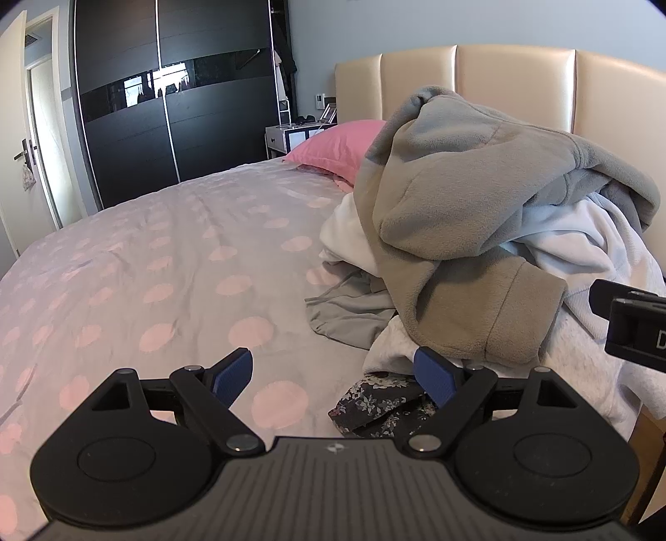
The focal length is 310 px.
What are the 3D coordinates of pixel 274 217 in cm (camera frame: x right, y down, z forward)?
(-17.4, -17.0, 87.1)

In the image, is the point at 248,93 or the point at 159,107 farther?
the point at 248,93

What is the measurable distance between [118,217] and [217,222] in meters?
0.613

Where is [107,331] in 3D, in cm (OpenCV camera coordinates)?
(-44.1, 10.6, 47.6)

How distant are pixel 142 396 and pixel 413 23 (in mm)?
1578

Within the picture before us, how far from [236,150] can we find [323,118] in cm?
84.3

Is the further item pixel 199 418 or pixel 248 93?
pixel 248 93

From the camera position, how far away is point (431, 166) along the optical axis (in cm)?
34.0

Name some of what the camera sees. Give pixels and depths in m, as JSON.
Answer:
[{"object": "dark floral cloth", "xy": [383, 404], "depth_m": 0.311}, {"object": "bedside table", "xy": [287, 137], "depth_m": 1.737}, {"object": "pale blue sweatshirt", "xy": [575, 233], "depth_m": 0.274}, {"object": "bedspread", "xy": [167, 258], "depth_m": 0.707}, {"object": "pink pillow", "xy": [337, 146], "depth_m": 1.076}]

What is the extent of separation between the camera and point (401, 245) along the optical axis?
36.7 centimetres

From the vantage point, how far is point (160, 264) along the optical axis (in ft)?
2.259

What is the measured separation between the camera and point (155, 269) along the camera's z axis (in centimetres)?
66.5

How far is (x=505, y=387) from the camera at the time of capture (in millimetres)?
84

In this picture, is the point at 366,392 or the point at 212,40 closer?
the point at 366,392

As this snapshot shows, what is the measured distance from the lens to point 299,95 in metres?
2.299

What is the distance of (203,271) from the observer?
2.121 ft

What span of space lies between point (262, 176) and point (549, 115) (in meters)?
1.137

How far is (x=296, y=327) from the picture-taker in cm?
47.8
